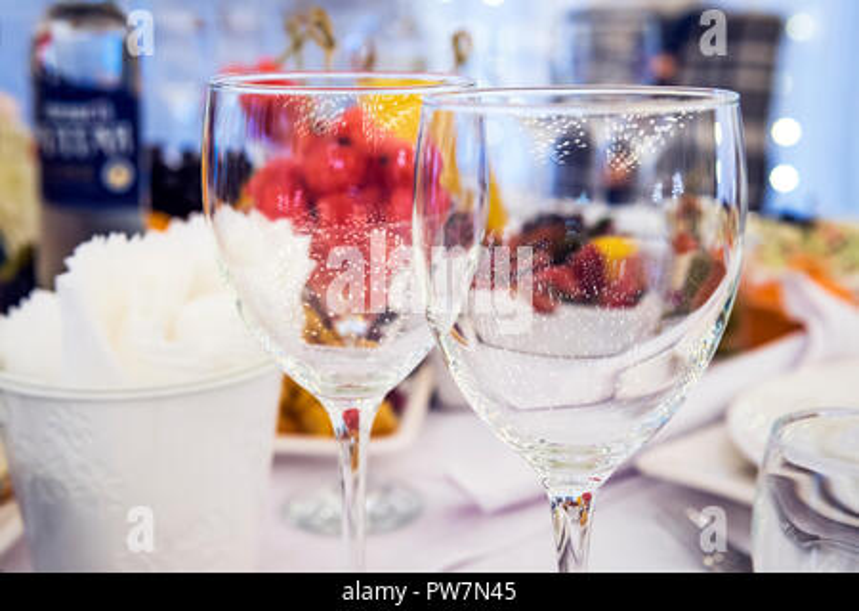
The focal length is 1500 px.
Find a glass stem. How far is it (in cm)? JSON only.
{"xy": [354, 470], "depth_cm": 46.1}
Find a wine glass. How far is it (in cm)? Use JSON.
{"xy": [325, 237], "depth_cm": 41.3}
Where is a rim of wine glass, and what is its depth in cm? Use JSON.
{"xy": [586, 100], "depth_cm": 39.9}
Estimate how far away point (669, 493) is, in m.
0.575
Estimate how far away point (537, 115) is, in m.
0.363
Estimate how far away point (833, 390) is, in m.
0.591
